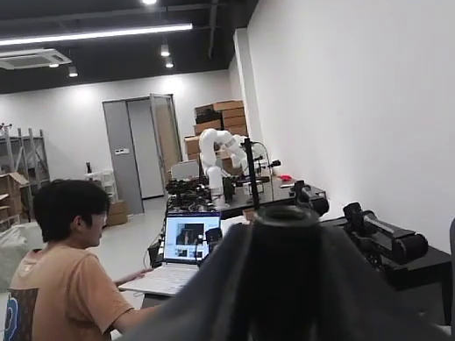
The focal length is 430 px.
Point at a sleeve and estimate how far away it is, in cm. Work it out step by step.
Location: (96, 301)
Edges: (73, 273), (111, 325)
Size in pixels = √((111 − 73)² + (325 − 273)²) = 64 px
Actual size ≈ 21.6 cm
Distance = focal length × actual size ÷ size in pixels = 430 × 21.6 ÷ 64 = 145.1 cm
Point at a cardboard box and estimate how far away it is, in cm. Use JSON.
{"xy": [234, 111], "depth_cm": 616.1}
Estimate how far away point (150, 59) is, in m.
7.280
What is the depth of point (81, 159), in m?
7.023
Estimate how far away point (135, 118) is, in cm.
728.2
